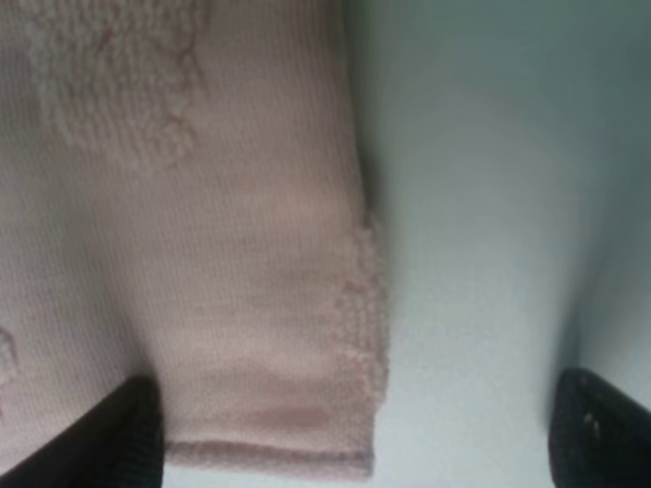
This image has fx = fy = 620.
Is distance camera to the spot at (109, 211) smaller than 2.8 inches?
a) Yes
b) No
b)
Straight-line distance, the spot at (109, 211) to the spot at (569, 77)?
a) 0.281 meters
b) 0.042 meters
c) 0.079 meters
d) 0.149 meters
c)
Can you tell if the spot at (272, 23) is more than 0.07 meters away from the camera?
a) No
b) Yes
b)
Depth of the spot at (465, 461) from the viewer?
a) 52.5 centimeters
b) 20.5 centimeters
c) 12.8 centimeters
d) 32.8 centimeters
c)
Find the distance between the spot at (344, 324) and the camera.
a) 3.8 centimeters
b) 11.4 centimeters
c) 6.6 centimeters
b)
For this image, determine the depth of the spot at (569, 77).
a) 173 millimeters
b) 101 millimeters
b)
